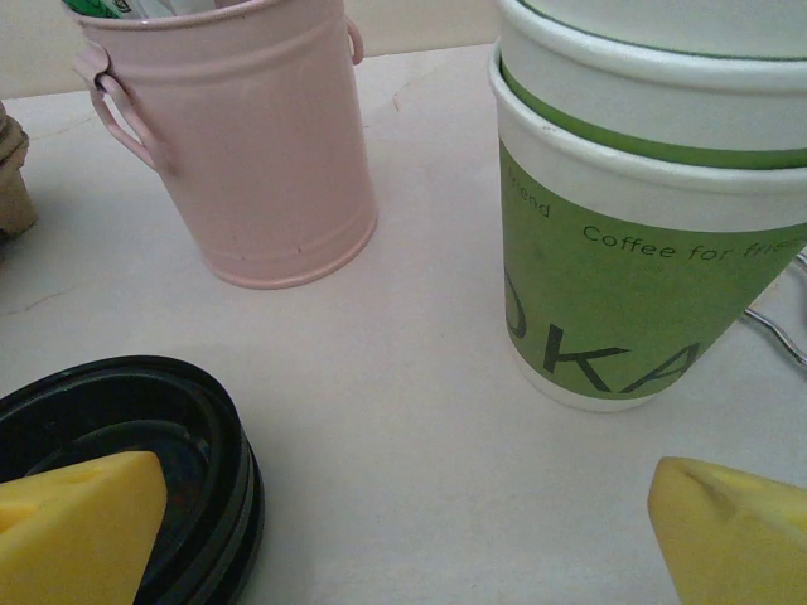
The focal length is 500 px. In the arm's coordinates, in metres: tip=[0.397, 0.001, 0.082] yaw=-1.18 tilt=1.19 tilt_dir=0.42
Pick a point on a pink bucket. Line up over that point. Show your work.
Pink bucket: at (236, 97)
Going straight down, the gripper lands at: (424, 569)
Gap right in the image: about -0.053 m
Gap up in the image: about 0.116 m
Image right, in the arm's axes = (cos(yaw), sin(yaw)) = (cos(-1.18), sin(-1.18)) = (0.381, -0.925)
Image up, in the arm's axes = (-sin(yaw), cos(yaw)) = (0.925, 0.381)
Move = gap right * image right + gap up * image up = -0.053 * (0.381, -0.925) + 0.116 * (0.925, 0.381) = (0.087, 0.093) m
New position = tip + move = (0.397, 0.001) + (0.087, 0.093) = (0.484, 0.094) m
Distance to move = sqrt(0.087^2 + 0.093^2) = 0.127 m
Lined up already (within 0.02 m)? 0.127 >= 0.02, so no
